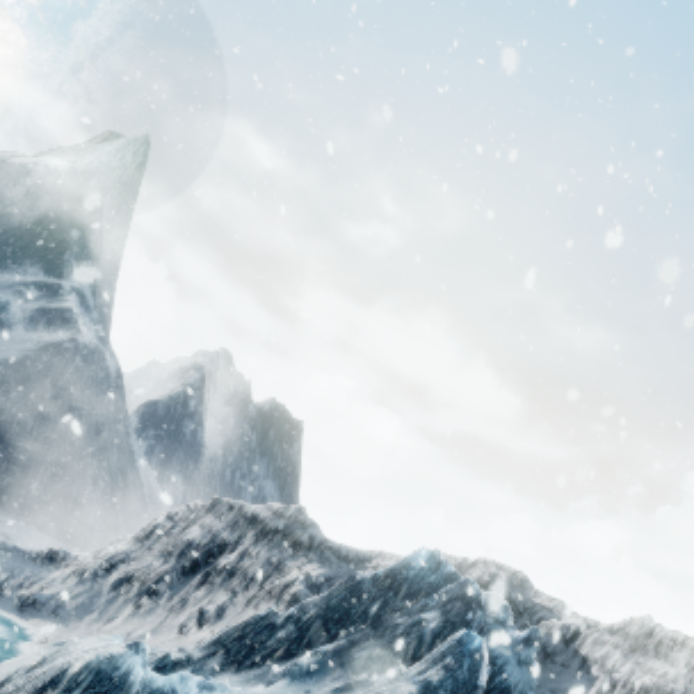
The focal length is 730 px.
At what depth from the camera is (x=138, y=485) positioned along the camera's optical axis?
47.7 meters

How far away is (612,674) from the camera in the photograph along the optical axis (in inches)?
597

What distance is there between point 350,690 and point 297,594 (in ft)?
18.3

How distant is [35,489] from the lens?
1543 inches

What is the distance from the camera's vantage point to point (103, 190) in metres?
67.6

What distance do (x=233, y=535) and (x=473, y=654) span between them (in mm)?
9358

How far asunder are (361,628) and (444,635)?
180 centimetres

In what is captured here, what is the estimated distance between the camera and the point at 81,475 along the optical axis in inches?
1638

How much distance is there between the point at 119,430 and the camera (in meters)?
47.0

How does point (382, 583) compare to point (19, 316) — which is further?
point (19, 316)

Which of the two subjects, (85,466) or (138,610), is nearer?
(138,610)

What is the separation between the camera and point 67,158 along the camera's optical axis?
230 feet

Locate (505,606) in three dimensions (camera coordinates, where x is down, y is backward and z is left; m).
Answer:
(6.34, -17.52, -3.93)

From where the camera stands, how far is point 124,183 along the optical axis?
231 ft

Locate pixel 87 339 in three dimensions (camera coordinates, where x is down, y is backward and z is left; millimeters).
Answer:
(-417, -46467, 15612)

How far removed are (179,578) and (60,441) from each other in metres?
23.6

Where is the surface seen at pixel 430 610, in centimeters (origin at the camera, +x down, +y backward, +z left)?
(597, -1639, -194)

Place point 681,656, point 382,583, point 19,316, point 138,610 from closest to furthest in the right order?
point 681,656, point 382,583, point 138,610, point 19,316

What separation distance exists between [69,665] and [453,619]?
804cm

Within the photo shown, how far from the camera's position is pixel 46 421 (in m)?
41.3

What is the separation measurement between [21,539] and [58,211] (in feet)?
123

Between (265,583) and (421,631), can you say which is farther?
(265,583)

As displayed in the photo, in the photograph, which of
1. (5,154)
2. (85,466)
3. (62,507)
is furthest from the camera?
(5,154)
